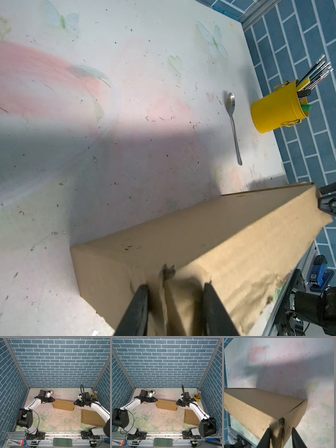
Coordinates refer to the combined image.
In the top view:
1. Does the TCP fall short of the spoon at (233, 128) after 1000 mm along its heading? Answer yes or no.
no
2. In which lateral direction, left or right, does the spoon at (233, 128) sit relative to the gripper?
Right!
